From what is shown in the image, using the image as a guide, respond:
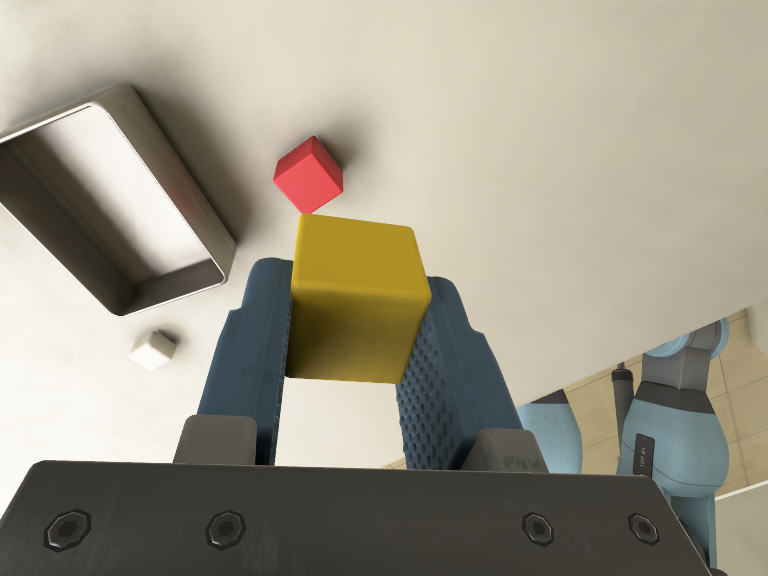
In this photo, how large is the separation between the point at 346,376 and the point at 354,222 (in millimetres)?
45

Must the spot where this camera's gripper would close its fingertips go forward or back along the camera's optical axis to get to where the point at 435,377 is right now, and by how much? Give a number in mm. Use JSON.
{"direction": "back", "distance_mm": 31}

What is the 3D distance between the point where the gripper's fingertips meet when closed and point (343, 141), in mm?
219

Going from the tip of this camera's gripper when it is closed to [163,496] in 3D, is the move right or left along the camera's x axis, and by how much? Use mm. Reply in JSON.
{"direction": "left", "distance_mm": 18}

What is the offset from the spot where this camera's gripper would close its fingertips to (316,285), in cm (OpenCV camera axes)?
(-0.5, -1.0, -2.7)

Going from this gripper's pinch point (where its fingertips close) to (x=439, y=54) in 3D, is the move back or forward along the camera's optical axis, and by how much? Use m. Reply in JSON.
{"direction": "forward", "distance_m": 0.156}

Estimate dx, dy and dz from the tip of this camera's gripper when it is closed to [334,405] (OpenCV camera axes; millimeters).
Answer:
(-46, 125, 371)

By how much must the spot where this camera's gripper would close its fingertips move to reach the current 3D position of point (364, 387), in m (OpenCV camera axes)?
(-0.011, 0.102, 0.356)

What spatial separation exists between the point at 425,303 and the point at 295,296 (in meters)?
0.03

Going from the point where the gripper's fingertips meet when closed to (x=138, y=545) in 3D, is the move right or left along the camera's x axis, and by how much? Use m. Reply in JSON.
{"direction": "left", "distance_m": 0.019}

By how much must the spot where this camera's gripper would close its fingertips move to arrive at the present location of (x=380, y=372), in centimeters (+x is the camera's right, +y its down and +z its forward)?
(1.0, 1.5, -0.6)

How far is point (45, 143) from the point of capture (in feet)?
0.97

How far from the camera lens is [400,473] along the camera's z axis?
66 millimetres

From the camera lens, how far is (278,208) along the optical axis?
1.128 feet

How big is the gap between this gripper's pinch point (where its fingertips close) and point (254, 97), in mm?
225

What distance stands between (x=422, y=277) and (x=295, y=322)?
1.35 inches

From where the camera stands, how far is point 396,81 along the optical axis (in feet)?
0.97

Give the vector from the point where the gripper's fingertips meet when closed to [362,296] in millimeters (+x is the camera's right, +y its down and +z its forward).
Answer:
(5, -7, -24)

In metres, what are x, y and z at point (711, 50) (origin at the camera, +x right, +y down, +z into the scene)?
(0.225, -0.163, 0.301)

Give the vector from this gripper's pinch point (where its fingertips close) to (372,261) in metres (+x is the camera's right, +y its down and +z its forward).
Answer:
(0.007, -0.016, -0.016)
